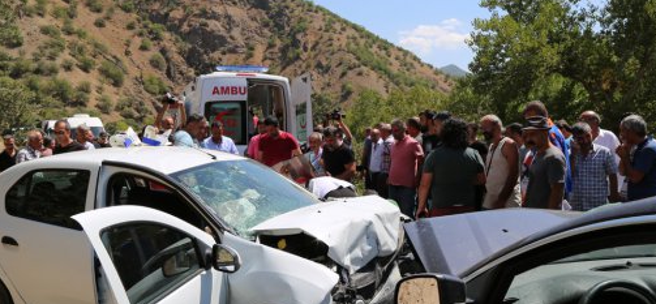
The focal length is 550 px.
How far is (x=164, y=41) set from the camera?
74.2 meters

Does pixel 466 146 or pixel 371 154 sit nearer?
pixel 466 146

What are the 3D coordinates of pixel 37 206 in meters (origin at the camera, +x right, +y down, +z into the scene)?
(-2.28, 0.43, 4.34)

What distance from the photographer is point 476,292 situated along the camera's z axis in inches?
81.1

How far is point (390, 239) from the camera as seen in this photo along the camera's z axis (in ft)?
14.5

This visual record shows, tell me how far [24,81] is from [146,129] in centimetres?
3969

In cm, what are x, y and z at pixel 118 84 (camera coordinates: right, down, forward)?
(-2058, -664, 5440)

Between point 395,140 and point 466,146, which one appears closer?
point 466,146

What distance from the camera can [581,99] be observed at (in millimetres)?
21255

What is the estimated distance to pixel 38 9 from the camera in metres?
53.4

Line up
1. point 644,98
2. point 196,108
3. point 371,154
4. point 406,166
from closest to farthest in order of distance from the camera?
point 406,166
point 371,154
point 196,108
point 644,98

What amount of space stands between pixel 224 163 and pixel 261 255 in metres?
1.38

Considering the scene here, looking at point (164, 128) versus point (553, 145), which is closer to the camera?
point (553, 145)

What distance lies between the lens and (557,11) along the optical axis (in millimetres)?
21248

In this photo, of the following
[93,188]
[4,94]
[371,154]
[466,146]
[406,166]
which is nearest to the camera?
[93,188]

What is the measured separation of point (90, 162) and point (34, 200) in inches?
22.1

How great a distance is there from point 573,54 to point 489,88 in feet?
10.7

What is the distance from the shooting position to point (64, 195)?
14.2 ft

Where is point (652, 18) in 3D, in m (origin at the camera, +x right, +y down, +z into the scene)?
(10.98, -4.49, 18.73)

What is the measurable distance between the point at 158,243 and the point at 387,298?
1.45m

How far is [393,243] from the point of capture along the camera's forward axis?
4440mm

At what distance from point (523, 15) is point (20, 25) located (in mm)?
43209

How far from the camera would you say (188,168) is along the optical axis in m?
4.35
